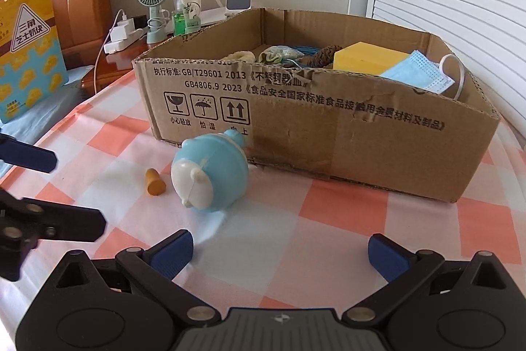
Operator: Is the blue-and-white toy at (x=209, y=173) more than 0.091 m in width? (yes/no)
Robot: no
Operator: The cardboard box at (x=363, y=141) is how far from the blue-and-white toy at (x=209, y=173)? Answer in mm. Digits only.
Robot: 89
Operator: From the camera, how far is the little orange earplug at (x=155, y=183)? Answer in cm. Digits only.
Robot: 17.1
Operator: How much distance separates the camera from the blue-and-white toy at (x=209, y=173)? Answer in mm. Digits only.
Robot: 140
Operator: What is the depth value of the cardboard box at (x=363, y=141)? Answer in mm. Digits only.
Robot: 154
